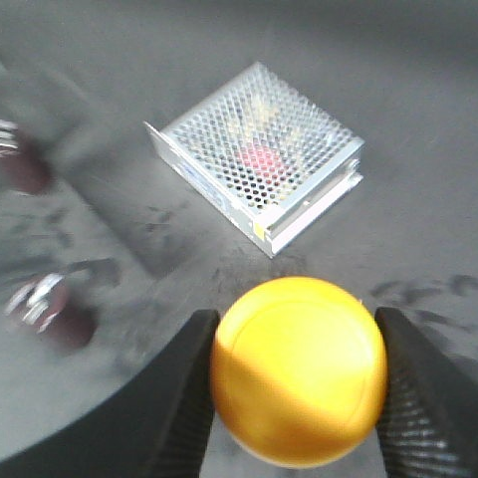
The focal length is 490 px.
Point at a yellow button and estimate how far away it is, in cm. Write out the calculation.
Pixel: (300, 365)
Opposite edges: (211, 372), (385, 372)
Apparent size = 385 - 211 = 174 px
True size ≈ 3.5 cm
Depth = focal length * true size / apparent size = 490 * 3.5 / 174 = 9.9 cm
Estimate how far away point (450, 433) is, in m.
0.068
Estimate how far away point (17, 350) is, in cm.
34.1
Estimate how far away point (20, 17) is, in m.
0.558
